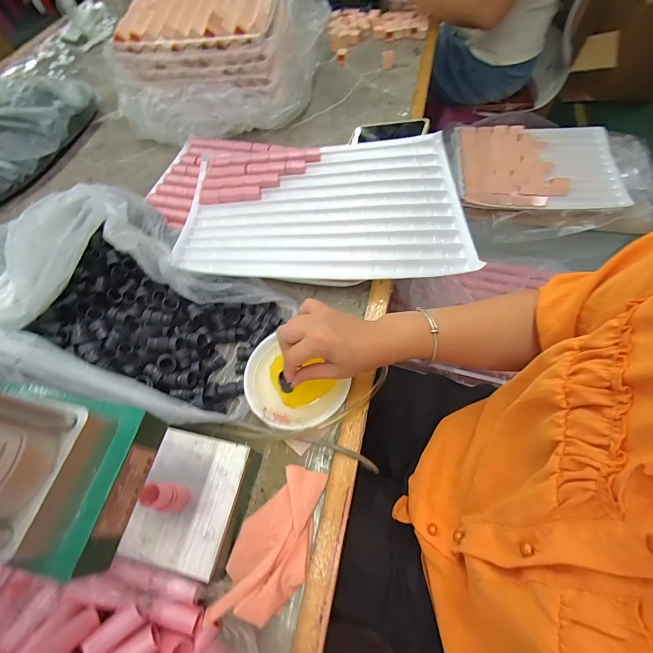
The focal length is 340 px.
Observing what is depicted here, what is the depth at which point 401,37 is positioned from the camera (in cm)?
91.2

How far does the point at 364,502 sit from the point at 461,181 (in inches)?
31.04

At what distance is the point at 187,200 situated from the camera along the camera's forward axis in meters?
0.61

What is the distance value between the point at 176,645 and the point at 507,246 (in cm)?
100.5

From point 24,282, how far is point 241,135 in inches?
20.78

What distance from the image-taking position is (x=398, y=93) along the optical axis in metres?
0.79

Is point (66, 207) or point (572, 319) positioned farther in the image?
point (66, 207)

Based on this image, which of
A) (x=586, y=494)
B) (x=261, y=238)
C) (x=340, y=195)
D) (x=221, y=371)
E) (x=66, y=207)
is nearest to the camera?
(x=586, y=494)

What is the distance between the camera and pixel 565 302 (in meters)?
0.32

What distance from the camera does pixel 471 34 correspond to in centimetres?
94.2

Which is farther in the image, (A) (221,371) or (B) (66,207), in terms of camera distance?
(A) (221,371)

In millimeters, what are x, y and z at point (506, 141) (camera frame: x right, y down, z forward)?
(504, -519, 946)

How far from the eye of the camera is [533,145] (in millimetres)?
934

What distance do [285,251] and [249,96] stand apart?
1.431 feet

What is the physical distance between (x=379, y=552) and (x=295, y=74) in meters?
0.88

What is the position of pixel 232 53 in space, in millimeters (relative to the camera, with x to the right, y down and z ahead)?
(-179, -519, 641)

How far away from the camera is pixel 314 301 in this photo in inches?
15.68

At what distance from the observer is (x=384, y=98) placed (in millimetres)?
791

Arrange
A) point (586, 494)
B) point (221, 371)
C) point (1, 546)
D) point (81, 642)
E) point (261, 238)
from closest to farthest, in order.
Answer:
point (1, 546) → point (586, 494) → point (81, 642) → point (221, 371) → point (261, 238)

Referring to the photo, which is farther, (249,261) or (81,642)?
(249,261)

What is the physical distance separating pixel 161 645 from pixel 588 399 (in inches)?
15.98

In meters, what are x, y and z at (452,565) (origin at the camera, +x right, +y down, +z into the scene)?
(0.121, 0.229, 0.324)

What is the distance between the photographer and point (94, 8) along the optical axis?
107.2 centimetres
